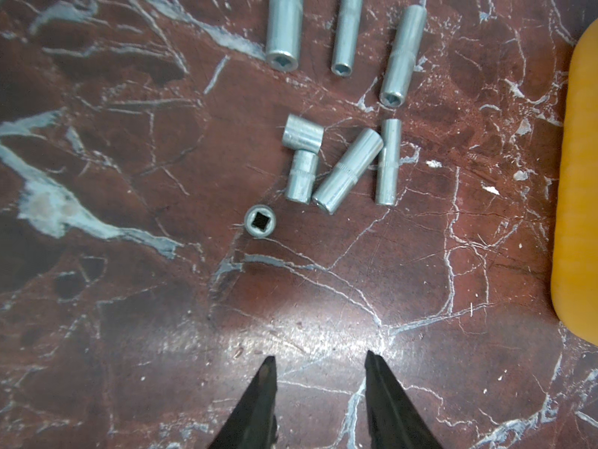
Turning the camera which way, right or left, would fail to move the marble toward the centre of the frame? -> right
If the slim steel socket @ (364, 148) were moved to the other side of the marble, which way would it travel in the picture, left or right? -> left
